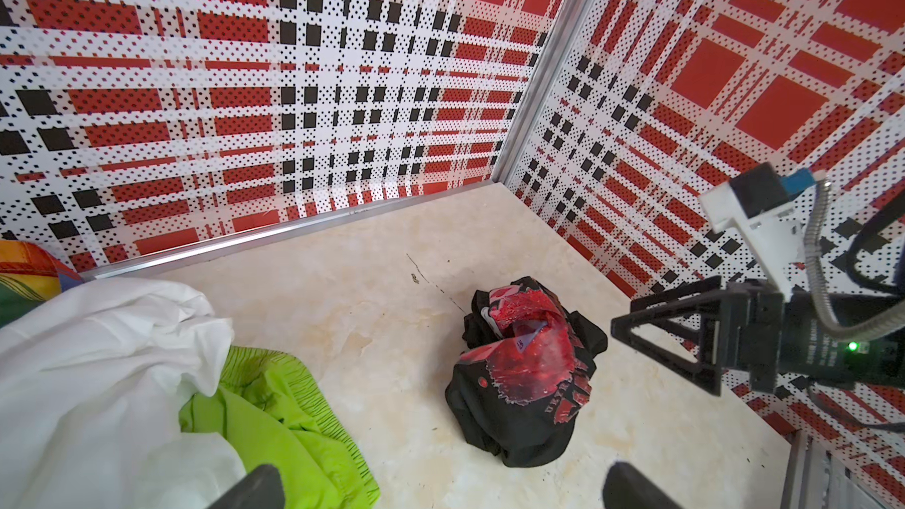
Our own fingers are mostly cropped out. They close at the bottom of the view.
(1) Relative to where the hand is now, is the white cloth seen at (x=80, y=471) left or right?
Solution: Left, as far as I can tell.
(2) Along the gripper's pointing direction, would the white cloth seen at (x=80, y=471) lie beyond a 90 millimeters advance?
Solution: no
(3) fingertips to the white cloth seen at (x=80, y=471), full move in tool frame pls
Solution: You'd move 200 millimeters to the left, 80 millimeters down and 66 millimeters forward.
